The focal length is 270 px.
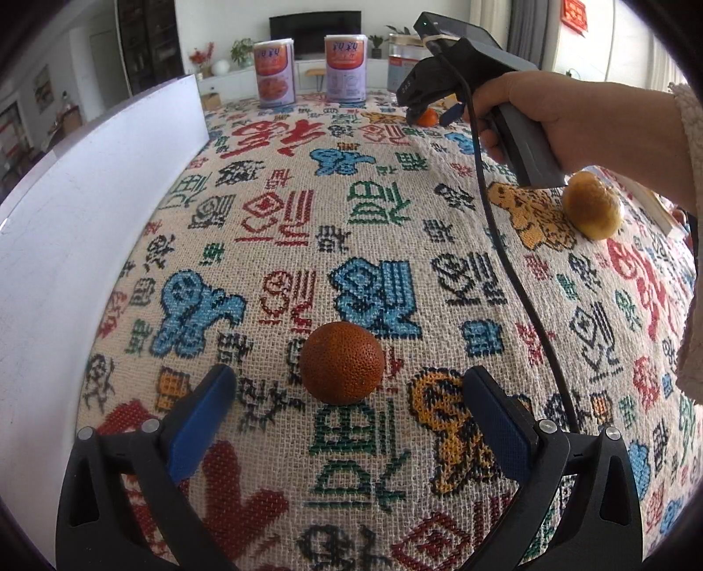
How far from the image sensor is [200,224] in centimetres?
17.8

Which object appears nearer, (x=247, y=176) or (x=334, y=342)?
(x=334, y=342)

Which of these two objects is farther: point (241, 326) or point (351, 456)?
point (241, 326)

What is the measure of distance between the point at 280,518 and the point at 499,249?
0.624ft

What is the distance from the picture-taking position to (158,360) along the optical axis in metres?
0.11

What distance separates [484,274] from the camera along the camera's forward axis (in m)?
0.15

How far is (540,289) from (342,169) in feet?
0.59

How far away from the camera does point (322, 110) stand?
33.5 centimetres

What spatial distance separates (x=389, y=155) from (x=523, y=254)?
6.10 inches

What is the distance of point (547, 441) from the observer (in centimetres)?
5.4

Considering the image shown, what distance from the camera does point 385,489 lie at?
8.5cm

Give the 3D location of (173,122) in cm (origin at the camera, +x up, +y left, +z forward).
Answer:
(17.4, 17.9, 19.7)

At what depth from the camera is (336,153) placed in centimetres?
23.8

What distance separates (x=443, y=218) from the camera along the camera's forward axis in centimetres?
17.9

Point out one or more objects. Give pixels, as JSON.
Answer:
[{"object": "yellowish fruit", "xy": [593, 211]}, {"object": "white board", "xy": [88, 246]}]

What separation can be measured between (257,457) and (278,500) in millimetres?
21

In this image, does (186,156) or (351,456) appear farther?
(186,156)

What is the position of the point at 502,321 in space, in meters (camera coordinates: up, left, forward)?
(-0.016, -0.083, 0.128)
